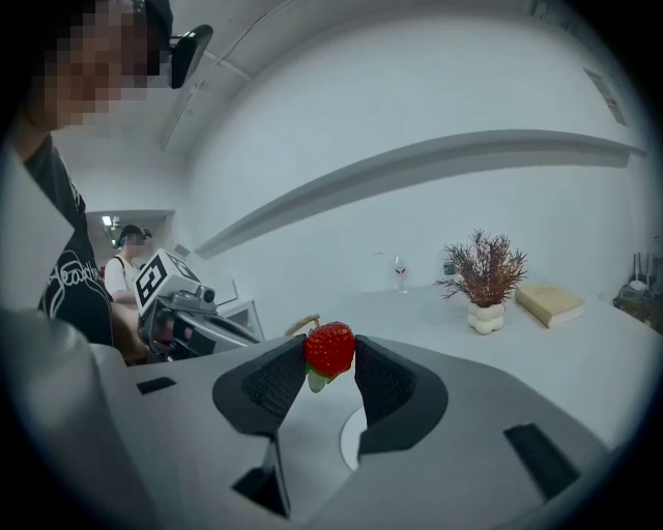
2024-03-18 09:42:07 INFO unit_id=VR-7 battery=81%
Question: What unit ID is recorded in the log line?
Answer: VR-7

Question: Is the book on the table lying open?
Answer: No, the book is closed.

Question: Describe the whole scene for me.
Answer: A gripper holds a red strawberry above a white table in a white-walled room. A bushy reddish-brown plant in a white pot and a tan book sit on the right side of the table. On the left, a person in a dark shirt stands close by next to a device with a black-and-white marker, and another person is further back.

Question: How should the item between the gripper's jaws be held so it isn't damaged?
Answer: Gently, with a light squeeze.

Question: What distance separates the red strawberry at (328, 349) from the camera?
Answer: Close to 0.099 m.

